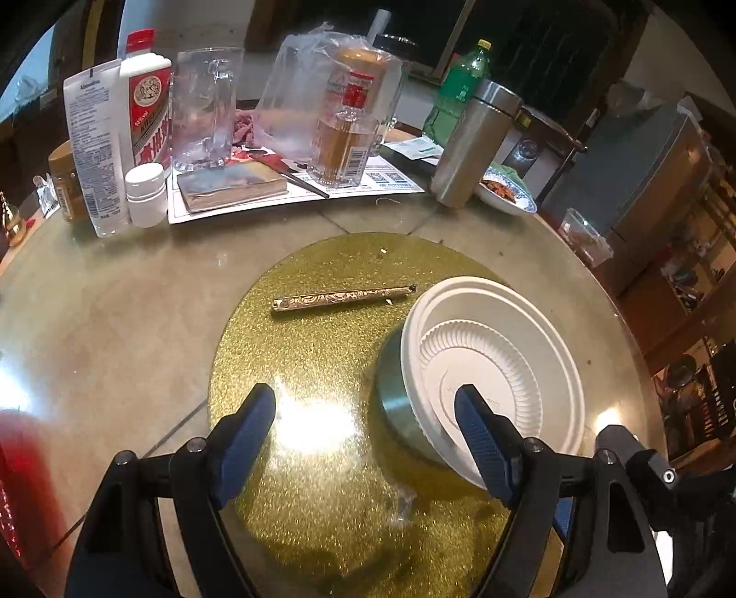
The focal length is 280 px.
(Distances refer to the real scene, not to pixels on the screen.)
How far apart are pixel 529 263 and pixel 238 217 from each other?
40.0 centimetres

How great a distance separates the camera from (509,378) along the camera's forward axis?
0.198 m

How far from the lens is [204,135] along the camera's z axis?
8.63 inches

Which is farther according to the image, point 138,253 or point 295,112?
point 295,112

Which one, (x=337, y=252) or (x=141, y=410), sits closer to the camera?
(x=141, y=410)

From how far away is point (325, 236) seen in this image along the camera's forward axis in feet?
0.897

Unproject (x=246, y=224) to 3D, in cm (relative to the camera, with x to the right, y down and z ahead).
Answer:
(-11.8, -8.6, 25.5)

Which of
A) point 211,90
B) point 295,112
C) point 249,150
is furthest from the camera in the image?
point 249,150

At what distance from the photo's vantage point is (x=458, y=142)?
296mm

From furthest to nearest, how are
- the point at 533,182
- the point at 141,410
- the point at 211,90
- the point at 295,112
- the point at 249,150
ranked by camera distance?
the point at 533,182
the point at 249,150
the point at 295,112
the point at 211,90
the point at 141,410

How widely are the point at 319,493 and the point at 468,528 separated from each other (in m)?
0.099

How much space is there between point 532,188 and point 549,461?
1358 mm

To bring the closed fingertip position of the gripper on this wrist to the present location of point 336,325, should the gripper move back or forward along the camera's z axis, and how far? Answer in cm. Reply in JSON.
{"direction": "forward", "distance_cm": 6.4}

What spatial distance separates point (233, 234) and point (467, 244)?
27.8 centimetres

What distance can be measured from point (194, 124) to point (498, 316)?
34.0 cm

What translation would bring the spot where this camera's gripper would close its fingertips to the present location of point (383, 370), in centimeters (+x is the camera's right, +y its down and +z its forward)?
(1.2, 0.4, 5.2)

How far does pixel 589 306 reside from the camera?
381 millimetres

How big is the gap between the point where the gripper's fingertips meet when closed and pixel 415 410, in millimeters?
27

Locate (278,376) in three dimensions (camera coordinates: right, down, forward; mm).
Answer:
(-52, 40, 162)

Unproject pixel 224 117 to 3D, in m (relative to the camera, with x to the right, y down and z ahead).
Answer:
(-0.135, -0.186, 0.200)

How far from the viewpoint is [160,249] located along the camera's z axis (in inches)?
8.18

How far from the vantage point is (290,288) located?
0.201 meters

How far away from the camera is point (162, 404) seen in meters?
0.143

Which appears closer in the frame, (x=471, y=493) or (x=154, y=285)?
(x=471, y=493)

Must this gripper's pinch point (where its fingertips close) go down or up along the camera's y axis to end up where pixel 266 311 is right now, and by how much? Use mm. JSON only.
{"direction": "up", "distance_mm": 35}

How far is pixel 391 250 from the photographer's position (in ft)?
0.843

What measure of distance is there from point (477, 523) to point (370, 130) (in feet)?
1.169
